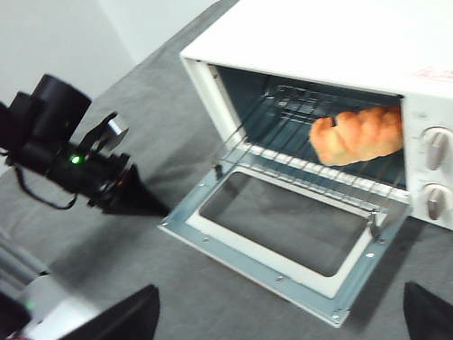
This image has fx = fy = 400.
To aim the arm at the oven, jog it 23 millimetres right and 60 millimetres up.
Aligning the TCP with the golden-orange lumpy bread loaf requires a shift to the right.
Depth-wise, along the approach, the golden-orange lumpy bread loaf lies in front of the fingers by 339 millimetres.
